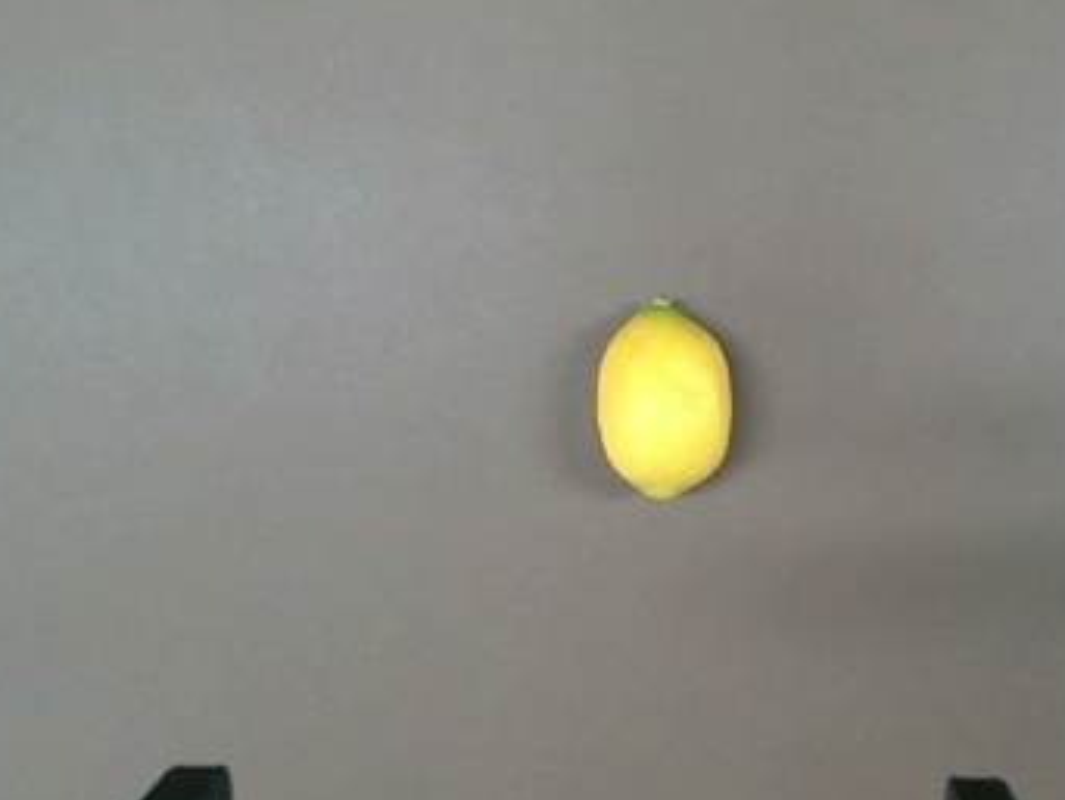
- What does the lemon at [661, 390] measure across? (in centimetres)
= 6.0
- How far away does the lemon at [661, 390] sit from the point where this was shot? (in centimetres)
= 54.3
